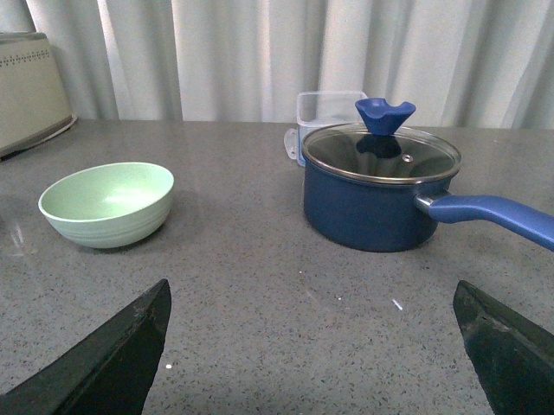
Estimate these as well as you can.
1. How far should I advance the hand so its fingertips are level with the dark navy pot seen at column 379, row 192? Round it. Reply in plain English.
Counting only the direction the gripper points, the dark navy pot is ahead of the jaw tips by 22 cm.
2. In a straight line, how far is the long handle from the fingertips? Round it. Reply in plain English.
Straight-line range from the fingertips to the long handle: 23 cm.
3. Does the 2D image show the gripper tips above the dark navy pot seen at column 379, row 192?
No.
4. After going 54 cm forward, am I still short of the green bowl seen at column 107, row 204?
No
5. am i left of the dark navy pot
Yes
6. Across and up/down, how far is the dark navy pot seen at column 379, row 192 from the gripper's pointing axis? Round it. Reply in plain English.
Aligning the claw with the dark navy pot seen at column 379, row 192 in the gripper frame takes 9 cm to the right and 8 cm down.
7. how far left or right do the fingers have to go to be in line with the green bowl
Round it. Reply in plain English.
The lateral move that lines the hand up with the green bowl is 22 cm to the left.
